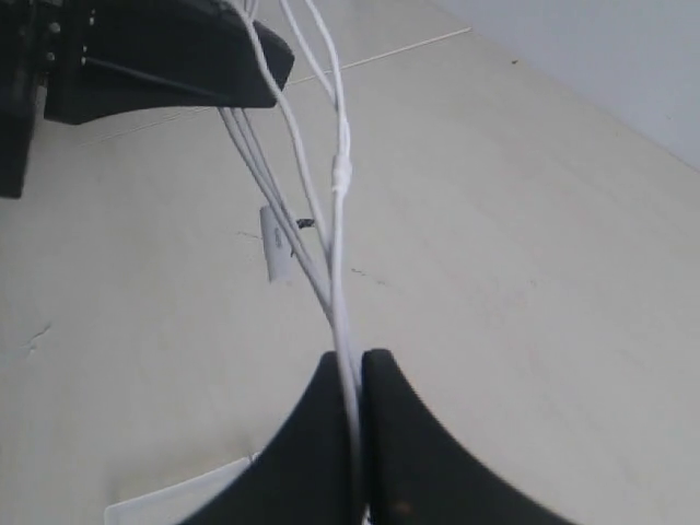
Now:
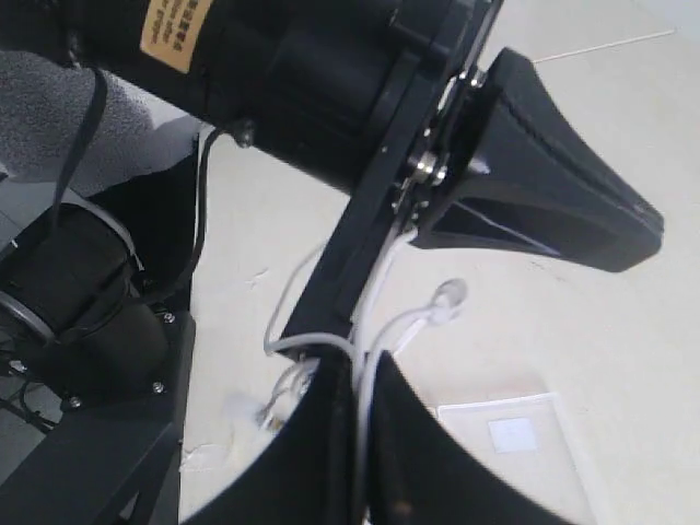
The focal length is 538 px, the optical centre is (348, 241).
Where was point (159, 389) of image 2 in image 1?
out of view
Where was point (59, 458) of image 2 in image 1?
out of view
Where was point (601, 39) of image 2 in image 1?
[400, 38]
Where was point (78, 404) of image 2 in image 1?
out of view
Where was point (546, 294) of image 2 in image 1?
[364, 300]
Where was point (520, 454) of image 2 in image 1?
hidden
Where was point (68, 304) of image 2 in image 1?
out of view
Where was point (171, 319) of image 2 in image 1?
out of view
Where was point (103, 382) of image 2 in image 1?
out of view
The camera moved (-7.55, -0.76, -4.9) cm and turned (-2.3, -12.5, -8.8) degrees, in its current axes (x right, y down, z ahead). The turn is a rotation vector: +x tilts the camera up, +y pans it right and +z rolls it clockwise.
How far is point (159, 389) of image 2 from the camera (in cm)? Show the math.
In image 1: out of view, so can't triangulate
Depth by eye ≈ 45.0 cm
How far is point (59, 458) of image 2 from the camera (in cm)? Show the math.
In image 1: out of view, so can't triangulate
Depth by eye ≈ 44.4 cm
